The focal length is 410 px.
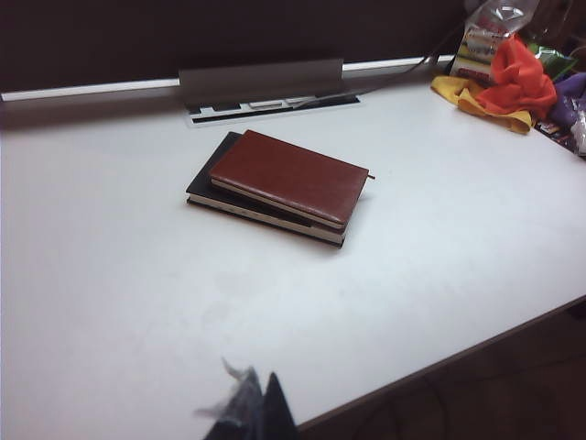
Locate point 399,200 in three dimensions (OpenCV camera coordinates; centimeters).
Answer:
(16.8, -3.5, 70.8)

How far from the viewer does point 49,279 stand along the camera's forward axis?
511mm

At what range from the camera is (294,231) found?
62.2cm

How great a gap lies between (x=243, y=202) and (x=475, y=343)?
36.8 centimetres

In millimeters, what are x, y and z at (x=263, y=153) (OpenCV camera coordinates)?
(-61, -109, 672)

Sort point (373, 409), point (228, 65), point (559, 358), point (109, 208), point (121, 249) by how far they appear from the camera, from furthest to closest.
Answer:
point (559, 358) > point (373, 409) > point (228, 65) > point (109, 208) > point (121, 249)

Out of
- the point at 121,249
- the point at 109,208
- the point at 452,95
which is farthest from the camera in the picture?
the point at 452,95

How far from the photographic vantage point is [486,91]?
97.9cm

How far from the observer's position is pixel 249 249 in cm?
58.6

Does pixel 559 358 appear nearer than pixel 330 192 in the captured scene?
No

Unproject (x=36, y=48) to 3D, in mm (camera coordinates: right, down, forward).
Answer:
(-446, -291, 701)

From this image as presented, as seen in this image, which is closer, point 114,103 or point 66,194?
point 66,194

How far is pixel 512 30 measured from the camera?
96.6 centimetres

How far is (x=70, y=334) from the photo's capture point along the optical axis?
465 mm

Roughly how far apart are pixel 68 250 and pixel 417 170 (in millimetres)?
584

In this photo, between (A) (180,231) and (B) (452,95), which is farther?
(B) (452,95)

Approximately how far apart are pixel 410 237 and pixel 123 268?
416mm

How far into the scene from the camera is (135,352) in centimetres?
46.0

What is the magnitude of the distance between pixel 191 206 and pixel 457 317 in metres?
0.41

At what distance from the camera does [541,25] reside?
3.334ft

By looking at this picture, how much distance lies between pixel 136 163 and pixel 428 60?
81.0cm

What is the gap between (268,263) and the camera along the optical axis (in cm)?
57.3

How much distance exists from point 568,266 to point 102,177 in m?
0.74
